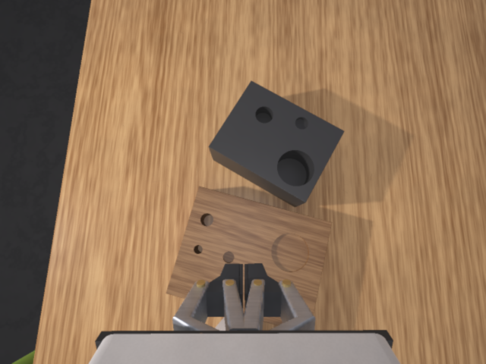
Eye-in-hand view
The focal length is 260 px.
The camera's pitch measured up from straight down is 11°.
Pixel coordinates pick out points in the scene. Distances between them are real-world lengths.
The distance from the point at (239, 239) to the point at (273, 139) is 109 mm.
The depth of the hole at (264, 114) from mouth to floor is 15 mm.
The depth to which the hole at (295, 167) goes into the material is 31 mm.
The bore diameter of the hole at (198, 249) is 9 mm.
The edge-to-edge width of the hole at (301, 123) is 14 mm.
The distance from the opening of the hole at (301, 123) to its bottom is 5 mm.
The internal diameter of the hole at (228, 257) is 11 mm.
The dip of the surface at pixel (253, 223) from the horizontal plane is 0°.
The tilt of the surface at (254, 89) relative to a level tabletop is 0°.
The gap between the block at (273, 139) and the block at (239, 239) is 9 mm.
